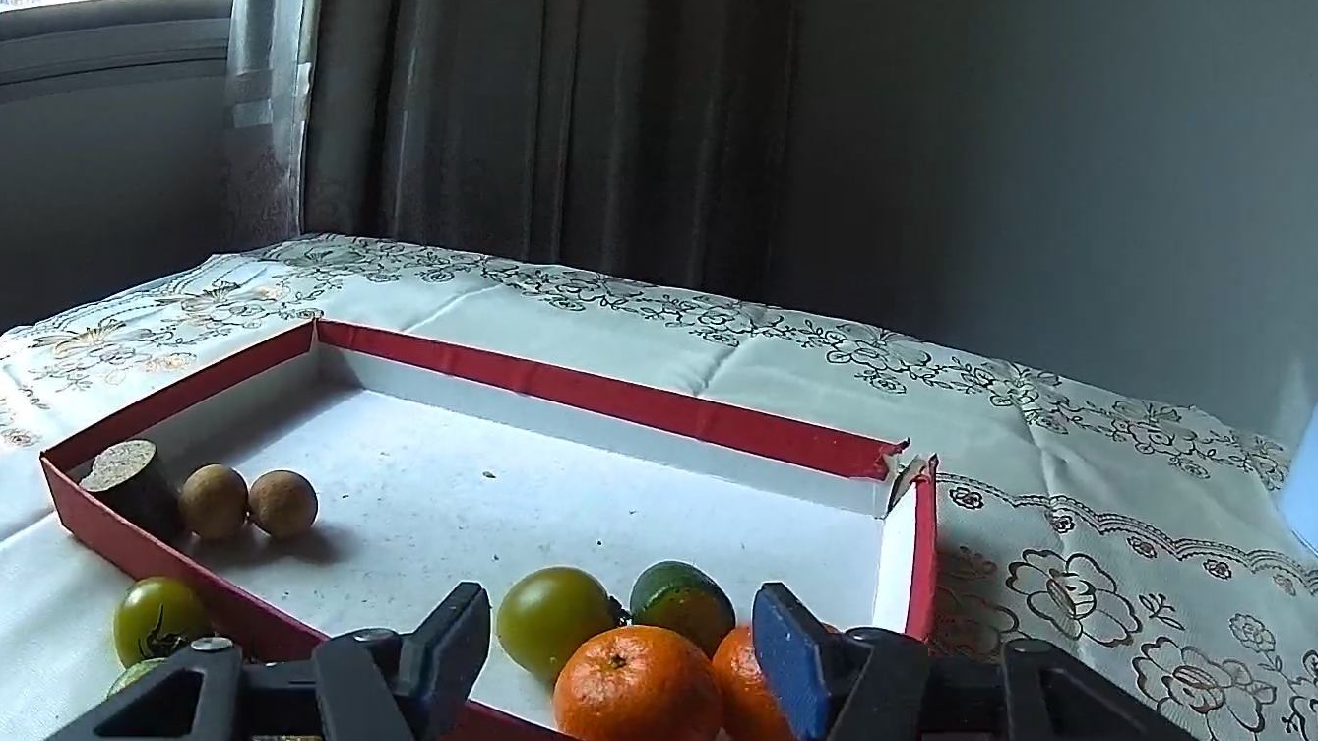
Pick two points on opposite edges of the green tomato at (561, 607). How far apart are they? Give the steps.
Actual span ≈ 3.4 cm
Edge pixels: (510, 655), (594, 577)
Span in pixels = √((594 - 510)² + (655 - 577)²) = 115 px
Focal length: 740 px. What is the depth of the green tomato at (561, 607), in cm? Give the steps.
Depth = focal length × actual span / span in pixels = 740 × 3.4 / 115 = 21.9 cm
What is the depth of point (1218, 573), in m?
0.285
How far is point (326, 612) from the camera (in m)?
0.228
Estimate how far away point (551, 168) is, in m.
0.919
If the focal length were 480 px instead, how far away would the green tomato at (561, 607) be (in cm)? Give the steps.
Depth = focal length × actual span / span in pixels = 480 × 3.4 / 115 = 14.2 cm
